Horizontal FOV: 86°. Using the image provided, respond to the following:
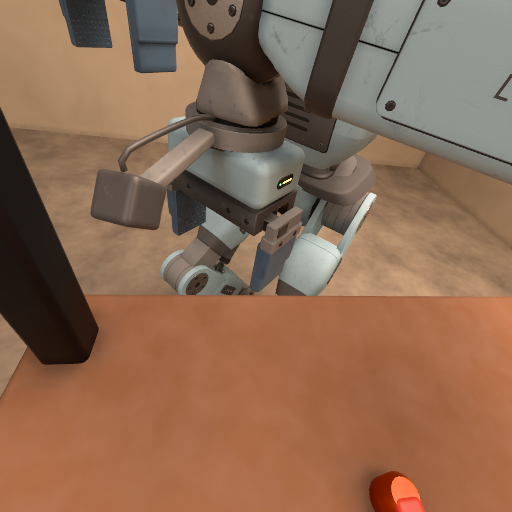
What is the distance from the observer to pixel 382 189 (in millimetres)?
2655

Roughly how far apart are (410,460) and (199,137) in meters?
0.365

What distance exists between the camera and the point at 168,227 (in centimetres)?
177.6

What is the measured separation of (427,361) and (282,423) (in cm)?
22.5

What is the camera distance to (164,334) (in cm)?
34.8

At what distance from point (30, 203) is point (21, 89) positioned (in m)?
3.072

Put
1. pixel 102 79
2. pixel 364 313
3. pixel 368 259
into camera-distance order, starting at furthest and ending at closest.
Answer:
pixel 102 79 > pixel 368 259 > pixel 364 313

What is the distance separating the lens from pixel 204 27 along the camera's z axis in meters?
0.133

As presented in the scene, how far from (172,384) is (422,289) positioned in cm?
178.9

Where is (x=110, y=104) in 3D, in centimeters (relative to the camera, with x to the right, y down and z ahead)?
(-129.5, -134.9, 243.4)

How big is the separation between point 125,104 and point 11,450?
111.95 inches

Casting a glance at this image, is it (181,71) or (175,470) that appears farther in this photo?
(181,71)

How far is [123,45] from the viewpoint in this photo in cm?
216.6

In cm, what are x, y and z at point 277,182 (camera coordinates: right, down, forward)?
(1.4, -4.9, 18.1)

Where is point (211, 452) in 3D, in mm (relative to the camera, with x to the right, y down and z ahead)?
(-43, 191, 266)

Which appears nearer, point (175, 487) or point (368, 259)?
point (175, 487)

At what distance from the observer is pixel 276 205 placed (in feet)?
0.656

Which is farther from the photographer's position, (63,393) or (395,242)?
(395,242)

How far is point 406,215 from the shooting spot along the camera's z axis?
2.348m

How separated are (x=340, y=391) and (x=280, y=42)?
0.341m

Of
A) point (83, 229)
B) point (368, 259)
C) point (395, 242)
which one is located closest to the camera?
point (83, 229)

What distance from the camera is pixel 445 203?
8.630 ft

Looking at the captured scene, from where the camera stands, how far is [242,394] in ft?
1.013
